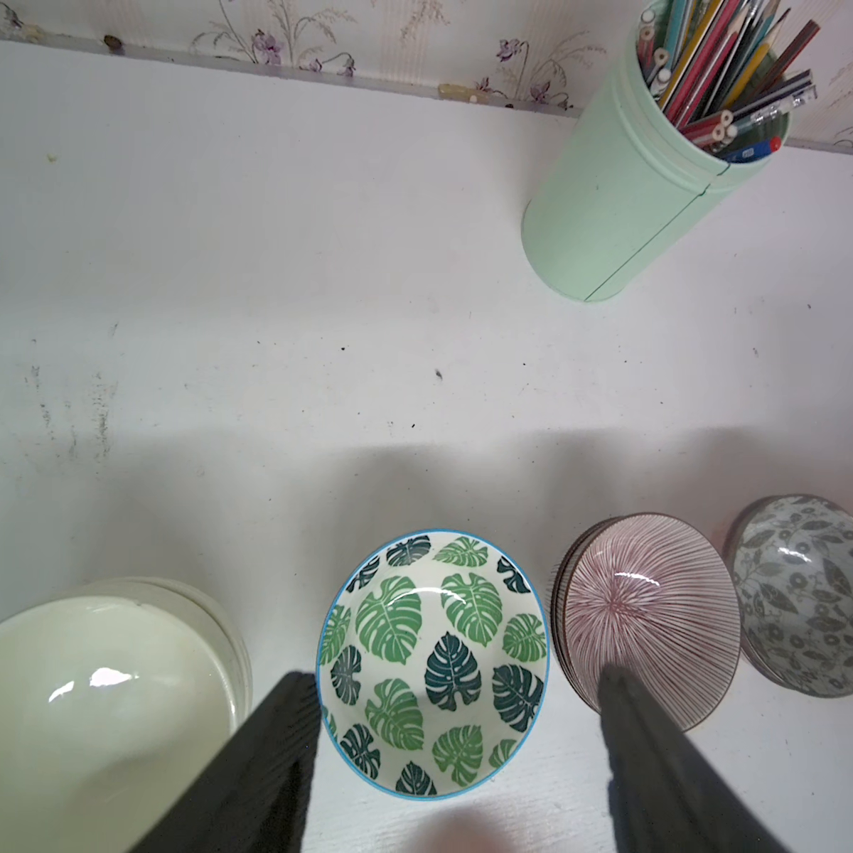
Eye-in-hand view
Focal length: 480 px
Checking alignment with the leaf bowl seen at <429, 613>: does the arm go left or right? Left
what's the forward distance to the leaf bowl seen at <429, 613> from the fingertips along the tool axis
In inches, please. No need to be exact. Approx. 6 inches
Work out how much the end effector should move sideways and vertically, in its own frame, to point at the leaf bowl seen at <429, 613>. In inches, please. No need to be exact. Left by 1 inch and down by 6 inches
